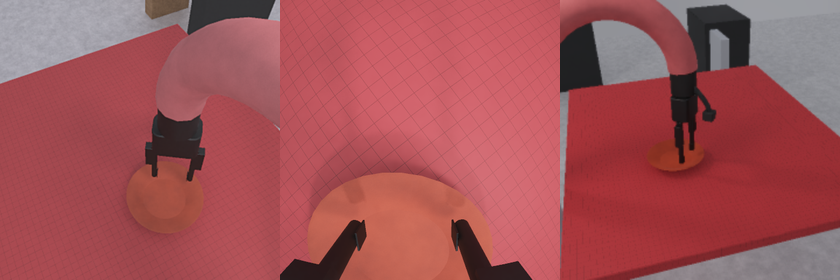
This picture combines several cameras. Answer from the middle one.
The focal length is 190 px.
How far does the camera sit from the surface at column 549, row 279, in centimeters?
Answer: 17 centimeters
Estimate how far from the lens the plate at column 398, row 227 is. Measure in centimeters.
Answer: 15 centimeters
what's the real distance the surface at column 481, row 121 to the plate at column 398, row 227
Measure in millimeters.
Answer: 115 millimeters
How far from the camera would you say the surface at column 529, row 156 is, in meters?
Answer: 0.16 meters
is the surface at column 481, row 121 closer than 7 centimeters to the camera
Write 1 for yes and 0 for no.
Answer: 0
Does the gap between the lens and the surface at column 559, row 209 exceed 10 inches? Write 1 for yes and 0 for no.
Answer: 0
